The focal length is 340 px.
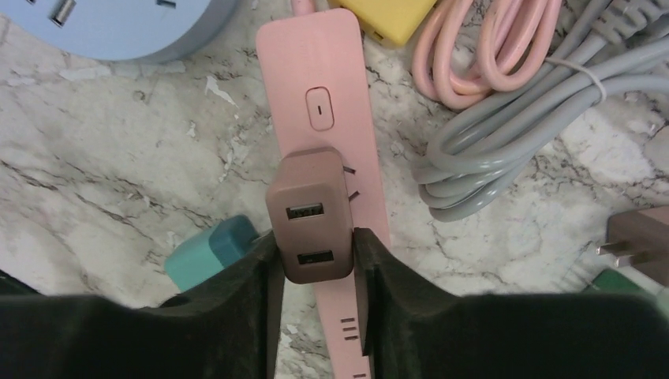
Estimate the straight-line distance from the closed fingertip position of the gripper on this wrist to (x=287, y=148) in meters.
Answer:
0.041

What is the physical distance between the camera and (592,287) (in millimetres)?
212

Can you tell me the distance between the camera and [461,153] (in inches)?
5.74

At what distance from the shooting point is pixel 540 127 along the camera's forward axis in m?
0.133

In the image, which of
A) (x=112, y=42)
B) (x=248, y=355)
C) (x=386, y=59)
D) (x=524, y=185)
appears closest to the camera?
(x=248, y=355)

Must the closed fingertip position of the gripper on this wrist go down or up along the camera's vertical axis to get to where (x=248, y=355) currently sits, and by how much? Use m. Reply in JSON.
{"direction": "down", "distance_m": 0.021}

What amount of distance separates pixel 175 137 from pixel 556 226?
0.221 metres

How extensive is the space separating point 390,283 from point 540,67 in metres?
0.128

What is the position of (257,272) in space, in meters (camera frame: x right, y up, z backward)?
(-0.022, -0.022, -0.095)

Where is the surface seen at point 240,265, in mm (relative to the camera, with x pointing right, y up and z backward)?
(-28, -21, -99)

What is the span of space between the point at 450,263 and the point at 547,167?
0.251 ft

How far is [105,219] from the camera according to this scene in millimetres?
196

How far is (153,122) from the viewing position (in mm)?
178

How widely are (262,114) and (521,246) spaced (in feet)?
0.553

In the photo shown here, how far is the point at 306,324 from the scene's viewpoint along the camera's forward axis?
0.730 ft

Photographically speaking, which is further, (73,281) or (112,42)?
(73,281)

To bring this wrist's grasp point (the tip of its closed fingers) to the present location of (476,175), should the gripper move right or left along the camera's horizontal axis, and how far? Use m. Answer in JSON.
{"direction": "right", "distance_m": 0.065}

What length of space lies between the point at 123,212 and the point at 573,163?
0.255 m

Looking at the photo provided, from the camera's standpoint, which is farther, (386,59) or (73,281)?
(73,281)

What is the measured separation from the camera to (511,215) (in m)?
0.197

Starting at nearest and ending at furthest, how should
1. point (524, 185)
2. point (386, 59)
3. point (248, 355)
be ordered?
point (248, 355) → point (386, 59) → point (524, 185)

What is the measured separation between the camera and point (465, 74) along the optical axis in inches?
6.55

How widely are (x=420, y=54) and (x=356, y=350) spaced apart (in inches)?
6.31

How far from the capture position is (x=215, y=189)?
190mm

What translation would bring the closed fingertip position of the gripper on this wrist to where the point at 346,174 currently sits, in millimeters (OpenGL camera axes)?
(11, 27, -9)

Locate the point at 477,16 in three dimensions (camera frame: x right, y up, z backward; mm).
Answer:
(66, 83, -160)

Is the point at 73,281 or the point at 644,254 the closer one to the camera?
the point at 644,254
